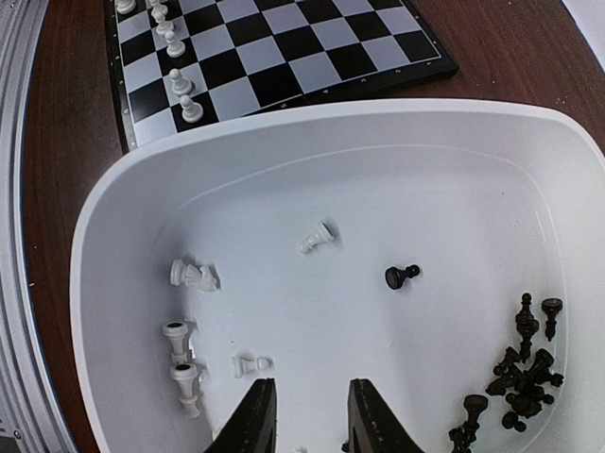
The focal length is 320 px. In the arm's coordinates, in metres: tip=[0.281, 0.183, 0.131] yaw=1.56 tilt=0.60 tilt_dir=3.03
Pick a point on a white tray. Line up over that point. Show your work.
White tray: at (477, 192)
Spot straight below the gripper: (300, 336)
Error right in the image ≈ 0.141 m
Error up in the image ≈ 0.102 m
Image right, in the arm's axes = (cos(yaw), sin(yaw)) = (cos(1.56), sin(1.56)) = (0.011, 1.000)
Image up, in the arm's axes = (-sin(yaw), cos(yaw)) = (-1.000, 0.011)
Move = error right · image right + error up · image up = 0.141 · (0.011, 1.000) + 0.102 · (-1.000, 0.011) = (-0.100, 0.142) m
Target = tip + move = (0.281, 0.183) + (-0.100, 0.142) = (0.181, 0.325) m
Length of the move = √((-0.100)² + 0.142²) = 0.174 m
Lined up before the move (within 0.02 m)? 0.174 ≥ 0.02, so no
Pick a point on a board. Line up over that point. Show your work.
Board: at (259, 56)
Spot straight below the gripper: (300, 336)
Error right in the image ≈ -0.030 m
Error up in the image ≈ 0.207 m
Image right, in the arm's axes = (cos(yaw), sin(yaw)) = (cos(1.56), sin(1.56)) = (0.011, 1.000)
Image up, in the arm's axes = (-sin(yaw), cos(yaw)) = (-1.000, 0.011)
Move = error right · image right + error up · image up = -0.030 · (0.011, 1.000) + 0.207 · (-1.000, 0.011) = (-0.207, -0.028) m
Target = tip + move = (0.281, 0.183) + (-0.207, -0.028) = (0.074, 0.155) m
Length of the move = √((-0.207)² + (-0.028)²) = 0.209 m
Lined up before the move (within 0.02 m)? 0.209 ≥ 0.02, so no
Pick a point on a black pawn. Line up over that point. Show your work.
Black pawn: at (551, 306)
Spot straight below the gripper: (300, 336)
Error right in the image ≈ 0.204 m
Error up in the image ≈ 0.005 m
Image right, in the arm's axes = (cos(yaw), sin(yaw)) = (cos(1.56), sin(1.56)) = (0.011, 1.000)
Image up, in the arm's axes = (-sin(yaw), cos(yaw)) = (-1.000, 0.011)
Move = error right · image right + error up · image up = 0.204 · (0.011, 1.000) + 0.005 · (-1.000, 0.011) = (-0.003, 0.204) m
Target = tip + move = (0.281, 0.183) + (-0.003, 0.204) = (0.278, 0.387) m
Length of the move = √((-0.003)² + 0.204²) = 0.204 m
Lined up before the move (within 0.02 m)? 0.204 ≥ 0.02, so no
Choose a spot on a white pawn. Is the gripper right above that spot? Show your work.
White pawn: at (192, 109)
Spot straight below the gripper: (300, 336)
Error right in the image ≈ -0.076 m
Error up in the image ≈ 0.156 m
Image right, in the arm's axes = (cos(yaw), sin(yaw)) = (cos(1.56), sin(1.56)) = (0.011, 1.000)
Image up, in the arm's axes = (-sin(yaw), cos(yaw)) = (-1.000, 0.011)
Move = error right · image right + error up · image up = -0.076 · (0.011, 1.000) + 0.156 · (-1.000, 0.011) = (-0.157, -0.074) m
Target = tip + move = (0.281, 0.183) + (-0.157, -0.074) = (0.124, 0.109) m
Length of the move = √((-0.157)² + (-0.074)²) = 0.174 m
Lined up (within 0.02 m)? 0.174 ≥ 0.02, so no
